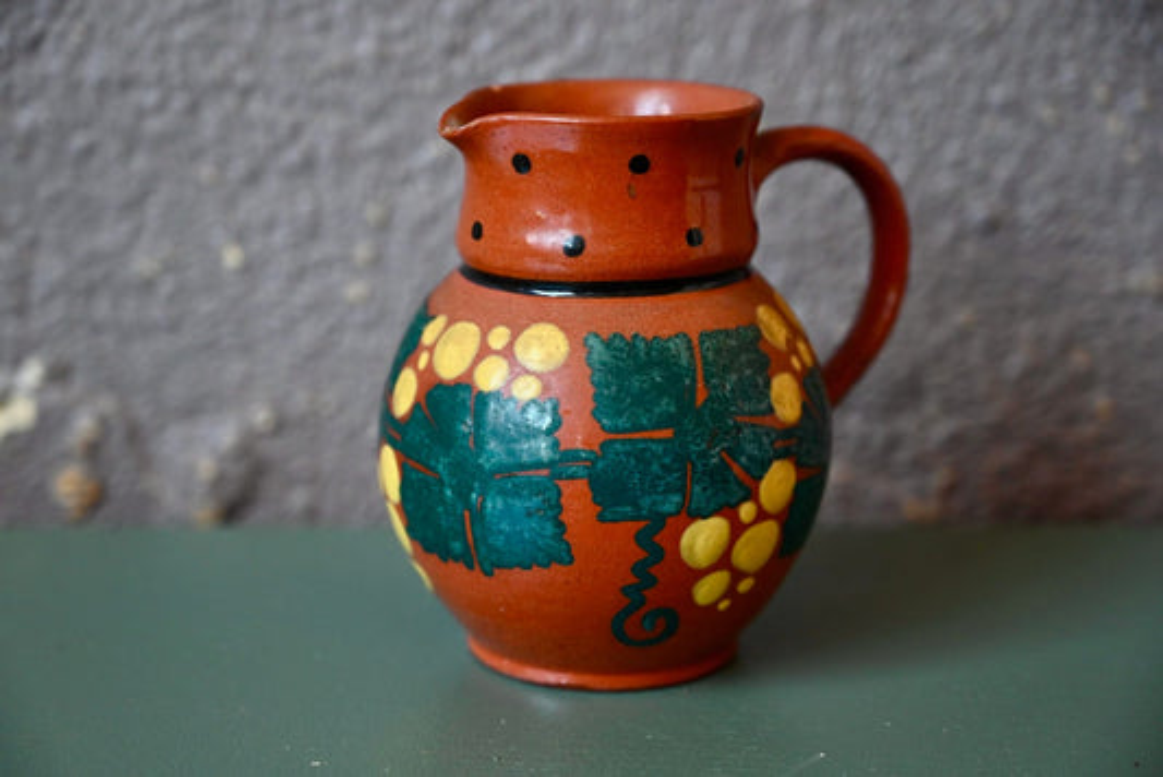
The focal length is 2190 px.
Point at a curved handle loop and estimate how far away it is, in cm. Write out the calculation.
Pixel: (882, 238)
Opposite edges: (823, 127), (878, 352)
Apparent size = sqrt((878 - 823)^2 + (352 - 127)^2) = 232 px
Physical size: about 6.6 cm
Distance from the camera = focal length * physical size / apparent size = 2190 * 6.6 / 232 = 62.3 cm
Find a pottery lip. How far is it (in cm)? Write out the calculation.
Pixel: (596, 103)
Opposite edges: (441, 114), (760, 99)
Apparent size = sqrt((760 - 441)^2 + (114 - 99)^2) = 319 px
Physical size: about 8.8 cm
Distance from the camera = focal length * physical size / apparent size = 2190 * 8.8 / 319 = 60.4 cm
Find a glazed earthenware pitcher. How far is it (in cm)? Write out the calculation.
Pixel: (620, 383)
Opposite edges: (568, 684), (668, 81)
Apparent size = sqrt((668 - 568)^2 + (684 - 81)^2) = 611 px
Physical size: about 15.6 cm
Distance from the camera = focal length * physical size / apparent size = 2190 * 15.6 / 611 = 55.9 cm
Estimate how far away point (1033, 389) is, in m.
0.722
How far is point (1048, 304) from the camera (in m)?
0.714
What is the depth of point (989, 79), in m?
0.694
